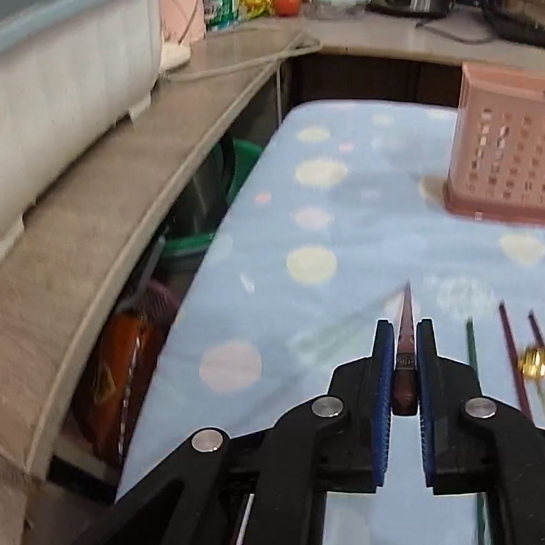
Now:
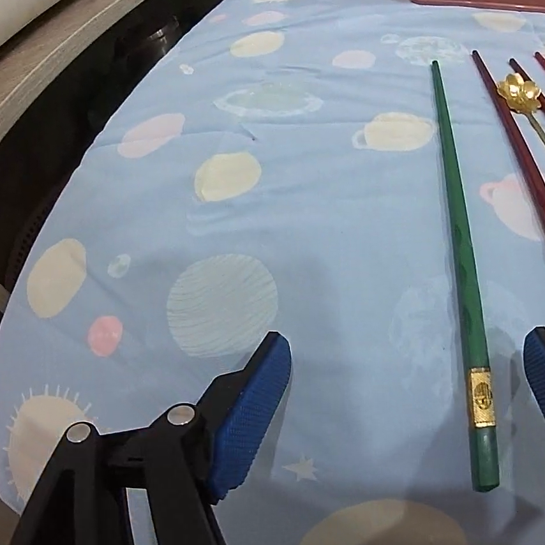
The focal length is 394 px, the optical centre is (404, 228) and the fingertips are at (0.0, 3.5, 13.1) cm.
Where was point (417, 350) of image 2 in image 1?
out of view
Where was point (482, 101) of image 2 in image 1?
[504, 365]
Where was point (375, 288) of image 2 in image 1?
[429, 530]
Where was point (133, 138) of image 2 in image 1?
[213, 362]
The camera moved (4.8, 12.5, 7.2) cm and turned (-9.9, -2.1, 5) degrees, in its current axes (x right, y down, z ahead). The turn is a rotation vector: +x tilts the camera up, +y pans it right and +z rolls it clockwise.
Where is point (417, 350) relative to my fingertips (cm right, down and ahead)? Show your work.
In image 1: out of view, so can't triangulate
Depth ≈ 12.9 cm
Right of the camera = (x − centre x) × depth / focal length = (417 − 404) × 12.9 / 394 = 0.4 cm
Down from the camera = (y − centre y) × depth / focal length = (350 − 228) × 12.9 / 394 = 4.0 cm
From the fingertips = (right, down, depth) − fingertips = (0.4, 4.0, 12.9) − (0.0, 3.5, 13.1) = (0.4, 0.5, -0.2) cm
Between the fingers? yes
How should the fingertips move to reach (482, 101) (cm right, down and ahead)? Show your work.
In image 1: (504, 365)
Lens distortion: too large to triangulate
Depth ≈ 22.0 cm
Right of the camera ≈ 4.6 cm
Down from the camera ≈ -7.5 cm
From the fingertips = (right, down, depth) − fingertips = (4.6, -7.5, 22.0) − (0.0, 3.5, 13.1) = (4.6, -11.0, 8.9) cm
Between the fingers? no
